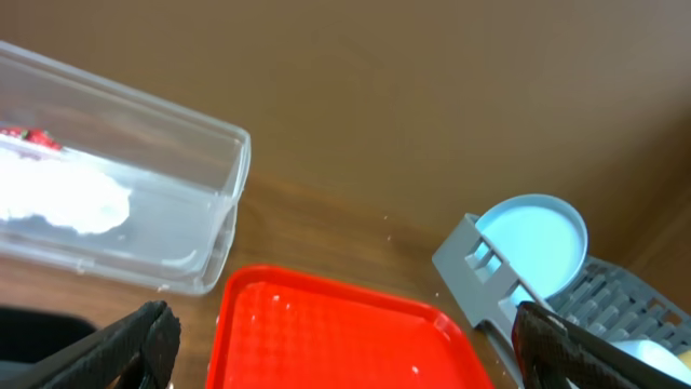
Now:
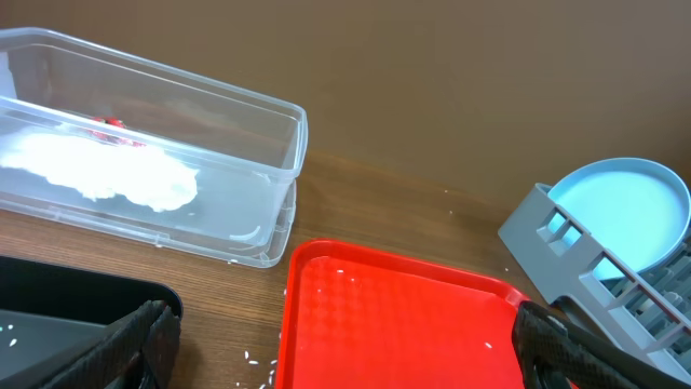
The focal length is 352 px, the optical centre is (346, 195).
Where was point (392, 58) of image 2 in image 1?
[338, 89]
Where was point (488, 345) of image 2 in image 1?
[415, 370]
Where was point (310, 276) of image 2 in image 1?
[245, 302]
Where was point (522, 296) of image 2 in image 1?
[448, 321]
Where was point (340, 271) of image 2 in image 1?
[276, 298]
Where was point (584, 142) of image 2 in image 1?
[508, 177]
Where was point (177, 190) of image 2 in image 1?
[107, 211]
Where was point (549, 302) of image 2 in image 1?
[473, 325]
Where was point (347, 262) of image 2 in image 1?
[283, 288]
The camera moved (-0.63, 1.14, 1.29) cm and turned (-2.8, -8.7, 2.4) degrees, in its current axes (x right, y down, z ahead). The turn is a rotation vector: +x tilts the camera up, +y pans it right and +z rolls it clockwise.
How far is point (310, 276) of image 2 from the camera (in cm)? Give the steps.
Match in image 1: (245, 302)
Lens distortion: small
Without the rotation = (245, 302) rotated by (2.8, 8.7, -2.4) degrees = (306, 283)
Disparity in y = 283 - 276 = 7 px, too small to triangulate
Depth by eye ~ 35.0 cm
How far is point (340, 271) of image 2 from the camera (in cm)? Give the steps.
Match in image 1: (276, 298)
Lens distortion: small
Without the rotation = (276, 298) rotated by (2.8, 8.7, -2.4) degrees = (335, 280)
Disparity in y = 280 - 271 = 9 px, too small to triangulate
Depth by eye ~ 37.0 cm
